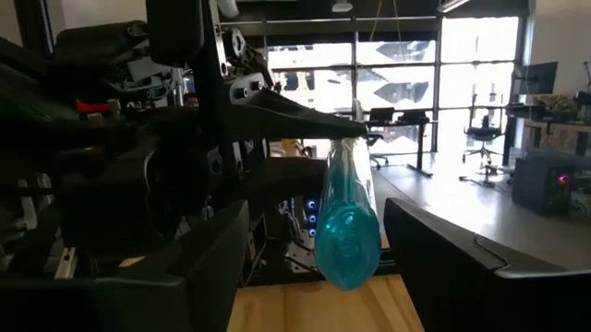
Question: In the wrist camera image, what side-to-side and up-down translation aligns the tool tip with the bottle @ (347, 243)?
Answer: 6 millimeters right, 1 millimeter down

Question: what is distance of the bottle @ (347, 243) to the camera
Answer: 93 millimeters

